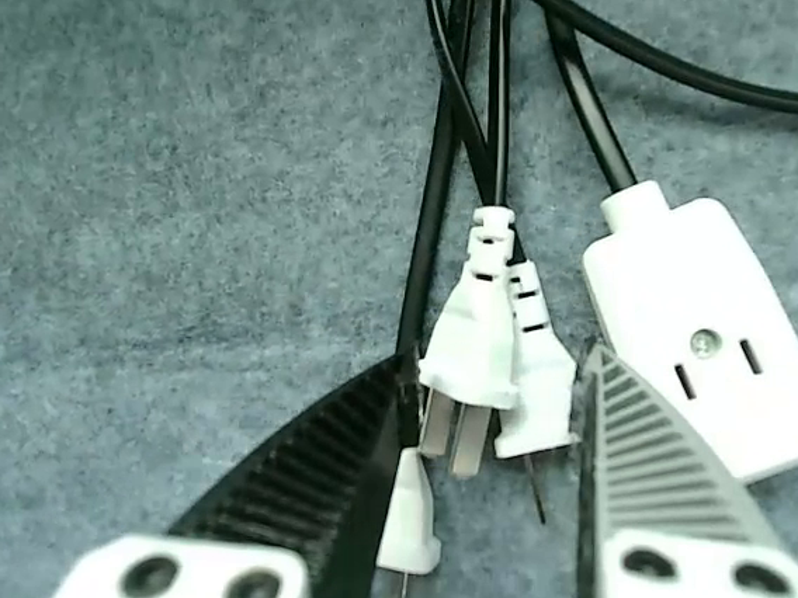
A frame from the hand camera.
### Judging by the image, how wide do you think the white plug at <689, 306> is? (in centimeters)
About 2.8 centimeters.

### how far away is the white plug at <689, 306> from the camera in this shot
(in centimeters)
About 11.3 centimeters.

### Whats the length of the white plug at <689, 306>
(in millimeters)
About 56 millimeters.

